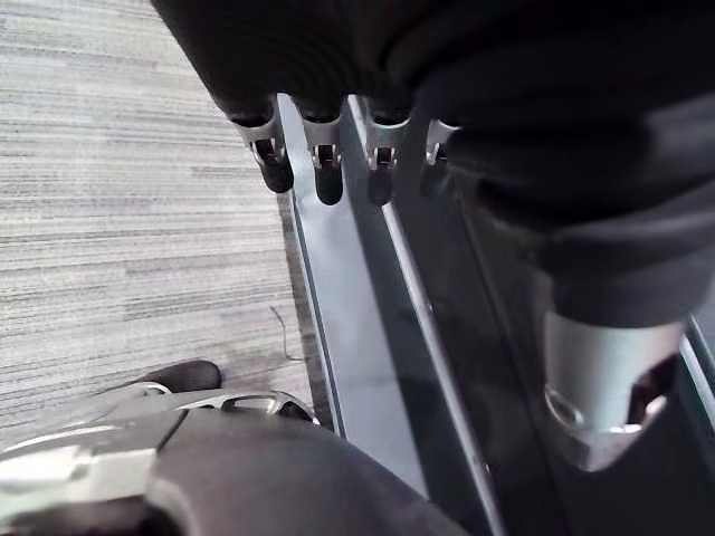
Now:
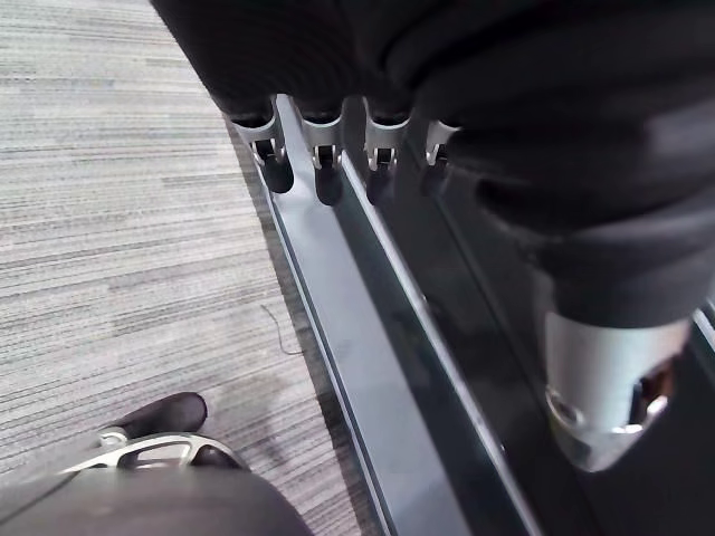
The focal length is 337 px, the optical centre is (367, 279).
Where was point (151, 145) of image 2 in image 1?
[185, 132]
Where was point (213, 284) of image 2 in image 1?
[227, 279]
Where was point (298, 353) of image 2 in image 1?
[301, 359]
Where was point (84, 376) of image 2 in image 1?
[91, 356]
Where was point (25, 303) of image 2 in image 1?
[44, 277]
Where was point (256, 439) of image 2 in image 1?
hidden
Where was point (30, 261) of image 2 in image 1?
[54, 237]
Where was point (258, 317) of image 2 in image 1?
[266, 318]
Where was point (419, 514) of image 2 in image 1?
out of view
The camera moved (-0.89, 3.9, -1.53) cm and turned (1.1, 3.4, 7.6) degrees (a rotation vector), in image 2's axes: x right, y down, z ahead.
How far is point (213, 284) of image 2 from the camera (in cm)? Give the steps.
Same point in image 1: (227, 279)
Lens distortion: small
Without the rotation = (227, 279) rotated by (-1.1, -3.4, -7.6) degrees = (205, 306)
Disparity in y = 306 - 284 = 22 px
Pixels from centre = 306 - 279 = 27 px
Depth = (focal length × move down - pixels from centre × move ahead) / disparity = (337 × 3.9 - 27 × (-1.53)) / 22 = (1314.3 - (-41.31)) / 22 = 1355.61 / 22 = 61.6 cm
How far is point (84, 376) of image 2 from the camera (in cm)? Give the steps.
Same point in image 1: (91, 356)
Lens distortion: small
Without the rotation = (91, 356) rotated by (-1.1, -3.4, -7.6) degrees = (68, 406)
Disparity in y = 406 - 376 = 30 px
Pixels from centre = 406 - 279 = 127 px
Depth = (focal length × move down - pixels from centre × move ahead) / disparity = (337 × 3.9 - 127 × (-1.53)) / 30 = (1314.3 - (-194.31)) / 30 = 1508.61 / 30 = 50.3 cm
